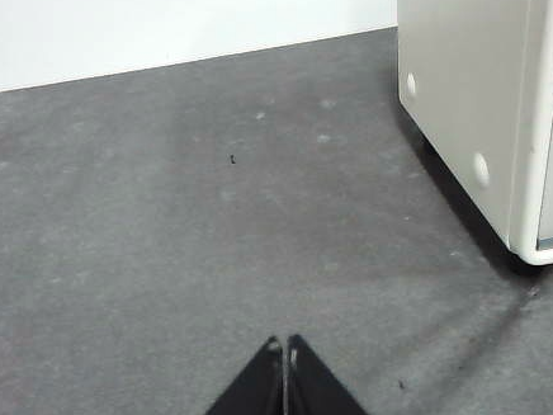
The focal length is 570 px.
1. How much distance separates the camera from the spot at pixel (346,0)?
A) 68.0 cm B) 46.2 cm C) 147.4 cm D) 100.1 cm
A) 68.0 cm
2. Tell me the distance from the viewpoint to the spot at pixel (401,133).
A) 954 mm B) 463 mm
B) 463 mm
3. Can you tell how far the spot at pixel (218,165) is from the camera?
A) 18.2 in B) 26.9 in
A) 18.2 in
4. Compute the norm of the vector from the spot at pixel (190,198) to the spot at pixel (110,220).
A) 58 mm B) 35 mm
A) 58 mm
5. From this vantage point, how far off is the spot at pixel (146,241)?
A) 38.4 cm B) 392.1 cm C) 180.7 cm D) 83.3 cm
A) 38.4 cm
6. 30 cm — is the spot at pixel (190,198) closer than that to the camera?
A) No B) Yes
A) No
